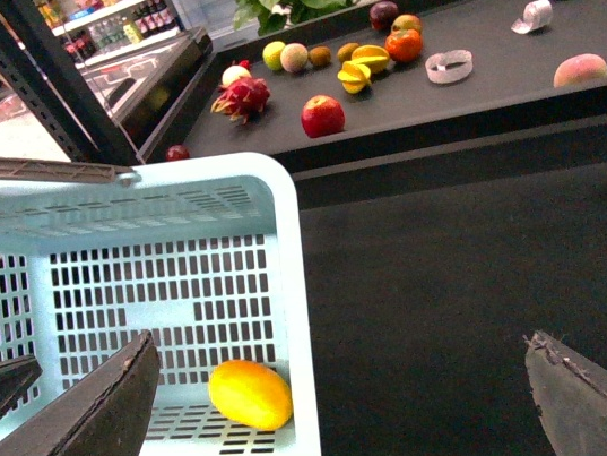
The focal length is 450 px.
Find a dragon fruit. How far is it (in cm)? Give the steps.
Location: (244, 96)
Edge pixels: (232, 120), (251, 76)
Span in the image = √((251 - 232)² + (120 - 76)²) = 48 px
Actual span ≈ 13.0 cm
Depth = focal length × actual span / span in the image = 450 × 13.0 / 48 = 121.9 cm
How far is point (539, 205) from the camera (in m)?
0.645
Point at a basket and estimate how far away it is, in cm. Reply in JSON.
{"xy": [182, 251], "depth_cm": 56.0}
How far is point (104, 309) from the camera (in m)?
0.558
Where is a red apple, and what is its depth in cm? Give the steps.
Location: (322, 113)
Edge pixels: (300, 120), (342, 110)
Span in the image = √((342 - 300)² + (120 - 110)²) = 43 px
Actual span ≈ 9.6 cm
Depth = focal length × actual span / span in the image = 450 × 9.6 / 43 = 100.5 cm
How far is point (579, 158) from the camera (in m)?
0.669
